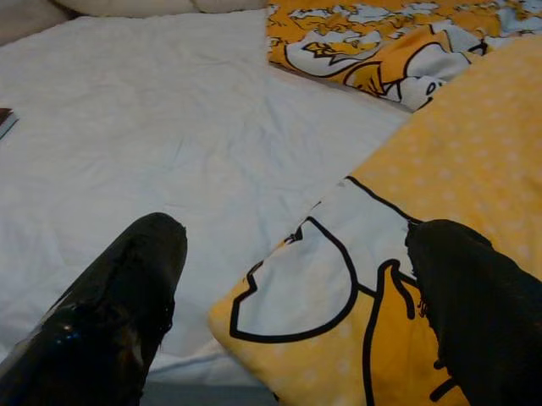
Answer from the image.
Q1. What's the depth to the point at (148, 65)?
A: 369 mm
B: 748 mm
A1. B

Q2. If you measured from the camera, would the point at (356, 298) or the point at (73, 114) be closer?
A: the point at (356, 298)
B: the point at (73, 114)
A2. A

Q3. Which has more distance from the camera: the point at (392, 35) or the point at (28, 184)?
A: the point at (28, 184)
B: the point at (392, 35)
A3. B

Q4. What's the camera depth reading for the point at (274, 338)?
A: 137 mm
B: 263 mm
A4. B

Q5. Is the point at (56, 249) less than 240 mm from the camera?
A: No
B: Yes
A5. A

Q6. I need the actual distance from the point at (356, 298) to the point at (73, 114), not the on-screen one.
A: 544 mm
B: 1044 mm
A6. A

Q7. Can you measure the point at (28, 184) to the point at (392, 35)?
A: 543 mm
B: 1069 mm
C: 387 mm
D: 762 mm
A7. D

